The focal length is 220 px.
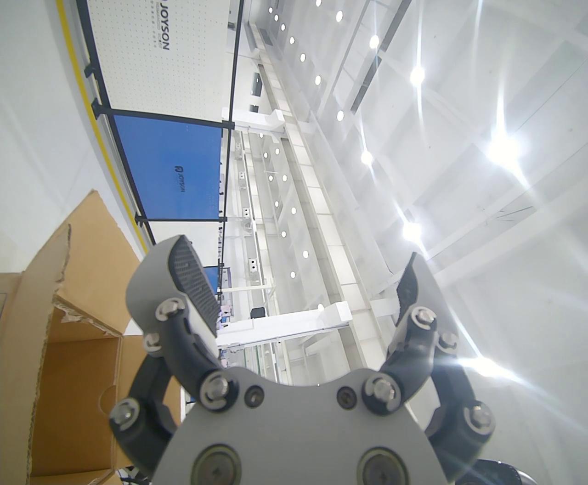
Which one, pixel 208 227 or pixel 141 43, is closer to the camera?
pixel 141 43

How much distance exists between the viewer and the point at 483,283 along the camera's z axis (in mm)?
3334

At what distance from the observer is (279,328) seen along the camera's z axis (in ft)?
16.34

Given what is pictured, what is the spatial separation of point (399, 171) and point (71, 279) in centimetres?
512.1

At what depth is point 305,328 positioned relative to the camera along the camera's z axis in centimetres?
505.8

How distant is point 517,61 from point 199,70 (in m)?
4.01

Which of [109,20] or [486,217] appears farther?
[486,217]

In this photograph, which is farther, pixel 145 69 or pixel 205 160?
pixel 205 160

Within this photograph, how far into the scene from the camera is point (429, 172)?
3990mm

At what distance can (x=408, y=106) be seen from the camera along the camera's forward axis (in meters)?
4.16

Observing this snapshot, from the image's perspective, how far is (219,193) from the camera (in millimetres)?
2734

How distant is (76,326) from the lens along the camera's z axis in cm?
31.9

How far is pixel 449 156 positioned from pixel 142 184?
4543mm

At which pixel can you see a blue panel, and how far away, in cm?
(171, 178), 239.0 cm

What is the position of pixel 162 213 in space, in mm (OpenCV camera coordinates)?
(-1765, -369, 2747)

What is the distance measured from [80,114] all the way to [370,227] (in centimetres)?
499.9

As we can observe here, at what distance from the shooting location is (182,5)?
4.478 ft

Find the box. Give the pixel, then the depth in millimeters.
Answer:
(69, 367), 362 millimeters

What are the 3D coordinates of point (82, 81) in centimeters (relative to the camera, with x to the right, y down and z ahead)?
(-165.9, -122.0, 150.7)

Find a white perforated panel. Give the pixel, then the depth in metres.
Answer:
(161, 59), 1.581 metres
